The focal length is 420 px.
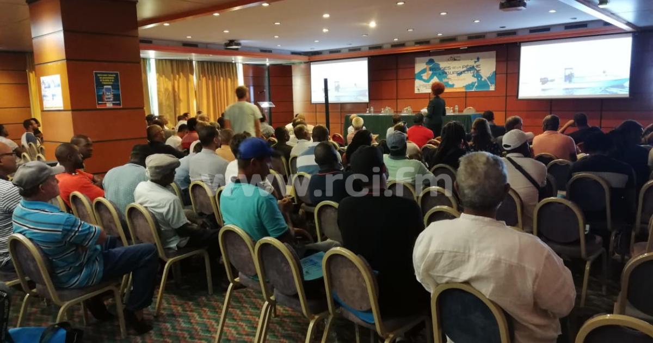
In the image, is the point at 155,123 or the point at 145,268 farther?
the point at 155,123

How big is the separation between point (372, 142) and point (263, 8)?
11.9ft

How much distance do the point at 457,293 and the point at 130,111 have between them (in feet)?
17.8

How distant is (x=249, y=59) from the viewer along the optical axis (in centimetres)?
1437

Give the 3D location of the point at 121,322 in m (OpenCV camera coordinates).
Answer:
(-1.39, 1.02, 2.87)

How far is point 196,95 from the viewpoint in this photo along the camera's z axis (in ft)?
47.3

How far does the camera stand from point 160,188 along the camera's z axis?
10.2ft

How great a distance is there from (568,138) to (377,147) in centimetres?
384

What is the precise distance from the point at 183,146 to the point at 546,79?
9.13 metres

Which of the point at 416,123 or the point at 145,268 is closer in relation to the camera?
the point at 145,268

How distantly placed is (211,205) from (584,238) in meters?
3.01

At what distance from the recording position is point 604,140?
142 inches

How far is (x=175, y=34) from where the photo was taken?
34.0 ft

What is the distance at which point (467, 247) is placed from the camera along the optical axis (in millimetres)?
1562

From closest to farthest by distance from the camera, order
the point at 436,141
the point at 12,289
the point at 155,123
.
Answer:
the point at 12,289 < the point at 436,141 < the point at 155,123

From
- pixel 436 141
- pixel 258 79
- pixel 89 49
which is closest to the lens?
pixel 89 49

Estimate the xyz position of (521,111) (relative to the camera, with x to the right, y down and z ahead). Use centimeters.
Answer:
(533, -165, 1159)

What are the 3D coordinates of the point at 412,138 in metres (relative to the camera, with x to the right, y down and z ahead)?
(1.40, -0.54, 6.89)

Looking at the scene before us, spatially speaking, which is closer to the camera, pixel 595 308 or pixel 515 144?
pixel 595 308

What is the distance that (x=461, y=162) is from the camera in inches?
66.7

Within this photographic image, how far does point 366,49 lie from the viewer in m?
13.9

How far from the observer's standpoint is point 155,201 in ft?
10.1

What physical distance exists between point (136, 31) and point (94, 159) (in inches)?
73.7
